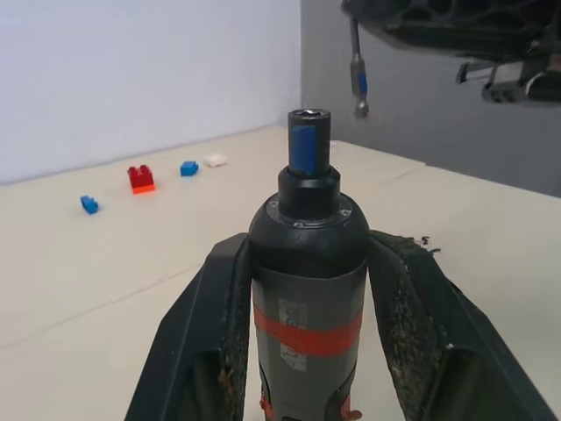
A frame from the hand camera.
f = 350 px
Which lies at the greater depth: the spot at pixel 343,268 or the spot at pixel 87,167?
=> spot at pixel 87,167
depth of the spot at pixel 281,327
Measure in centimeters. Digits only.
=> 9.5
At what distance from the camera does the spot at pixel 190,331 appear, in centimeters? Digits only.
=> 6.3
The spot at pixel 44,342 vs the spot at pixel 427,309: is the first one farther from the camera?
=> Yep.
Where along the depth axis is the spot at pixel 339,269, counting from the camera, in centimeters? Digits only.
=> 8.5
